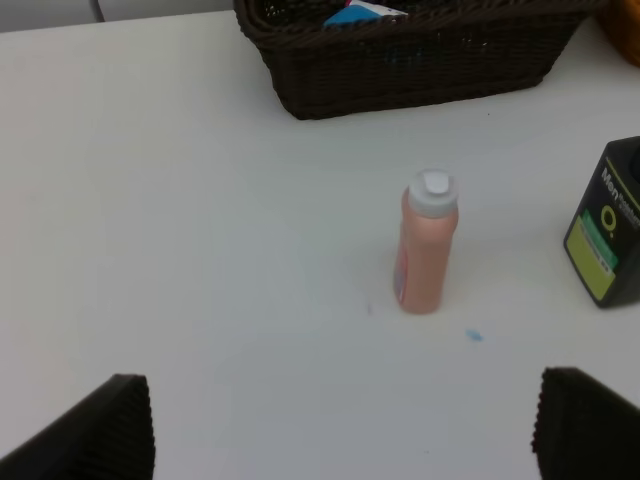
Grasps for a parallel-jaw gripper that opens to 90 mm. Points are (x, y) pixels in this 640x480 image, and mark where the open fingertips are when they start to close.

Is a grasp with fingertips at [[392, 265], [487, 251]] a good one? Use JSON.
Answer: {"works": false, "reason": "misses"}

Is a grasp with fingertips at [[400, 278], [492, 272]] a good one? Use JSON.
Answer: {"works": false, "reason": "misses"}

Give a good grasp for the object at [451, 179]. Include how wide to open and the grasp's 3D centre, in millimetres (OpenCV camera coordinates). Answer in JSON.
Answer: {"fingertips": [[388, 225], [473, 215]], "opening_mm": 52, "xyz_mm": [63, -14, 364]}

